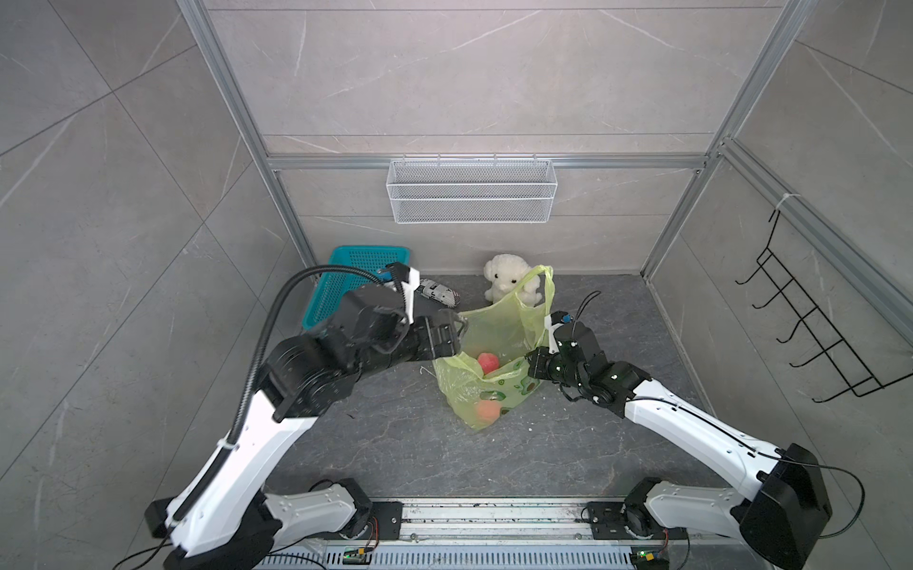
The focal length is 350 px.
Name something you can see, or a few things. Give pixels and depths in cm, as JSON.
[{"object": "white wire mesh shelf", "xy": [526, 194], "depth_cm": 90.0}]
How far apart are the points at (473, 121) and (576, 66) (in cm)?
25.8
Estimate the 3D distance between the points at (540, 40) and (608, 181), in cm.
42.1
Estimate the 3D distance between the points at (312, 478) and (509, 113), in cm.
99.9
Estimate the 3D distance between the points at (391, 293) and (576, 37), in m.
0.72
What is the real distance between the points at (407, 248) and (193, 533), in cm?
94.8
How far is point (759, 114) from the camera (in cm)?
81.9
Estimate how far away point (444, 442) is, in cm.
86.2
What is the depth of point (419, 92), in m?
0.81
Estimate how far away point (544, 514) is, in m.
0.77
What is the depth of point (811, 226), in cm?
66.3
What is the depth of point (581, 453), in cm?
85.6
